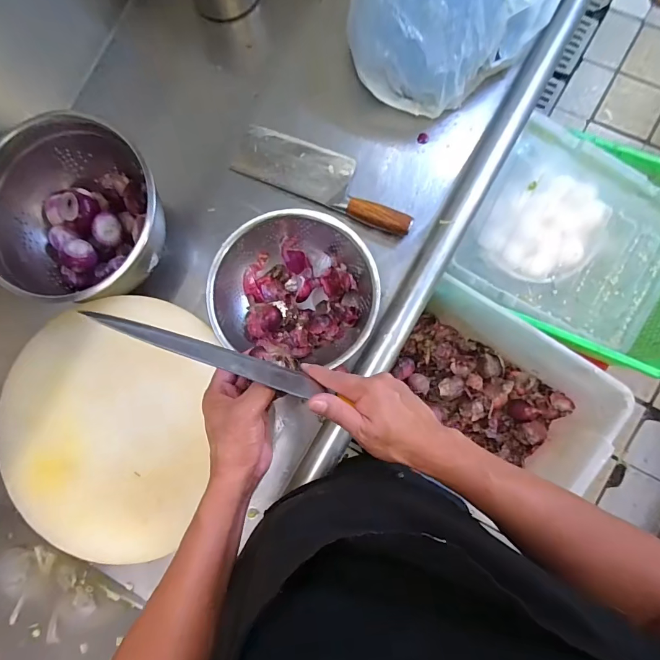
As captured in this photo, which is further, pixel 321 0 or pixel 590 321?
pixel 590 321

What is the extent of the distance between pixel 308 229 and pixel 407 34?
277 millimetres

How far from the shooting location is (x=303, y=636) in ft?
0.637

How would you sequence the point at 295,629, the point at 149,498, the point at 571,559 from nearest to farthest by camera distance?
the point at 295,629 → the point at 571,559 → the point at 149,498

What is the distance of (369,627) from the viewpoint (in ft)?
0.682

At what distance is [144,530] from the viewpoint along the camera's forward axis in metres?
0.494

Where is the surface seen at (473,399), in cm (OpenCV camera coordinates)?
(28.0, 14.6, 79.2)

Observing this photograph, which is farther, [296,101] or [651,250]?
[651,250]

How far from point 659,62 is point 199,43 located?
176.5cm

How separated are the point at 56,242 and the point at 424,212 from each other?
57.1 cm

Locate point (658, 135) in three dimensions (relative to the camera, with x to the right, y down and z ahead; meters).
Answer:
(1.231, -0.709, 1.711)

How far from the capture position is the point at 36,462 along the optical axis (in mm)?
499

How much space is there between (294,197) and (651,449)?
4.925ft

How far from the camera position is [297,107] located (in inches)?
27.44

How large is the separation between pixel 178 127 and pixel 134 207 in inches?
11.89

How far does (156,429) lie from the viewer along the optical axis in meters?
0.521

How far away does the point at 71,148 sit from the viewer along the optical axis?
599 mm

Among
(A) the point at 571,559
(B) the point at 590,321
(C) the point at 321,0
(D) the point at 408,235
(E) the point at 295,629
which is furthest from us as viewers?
(B) the point at 590,321

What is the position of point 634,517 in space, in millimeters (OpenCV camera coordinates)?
(1043, 658, 1364)

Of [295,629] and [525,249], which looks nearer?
[295,629]

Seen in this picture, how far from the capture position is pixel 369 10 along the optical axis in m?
0.600

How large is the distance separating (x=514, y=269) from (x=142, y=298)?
66.7cm

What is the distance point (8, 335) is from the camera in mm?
632
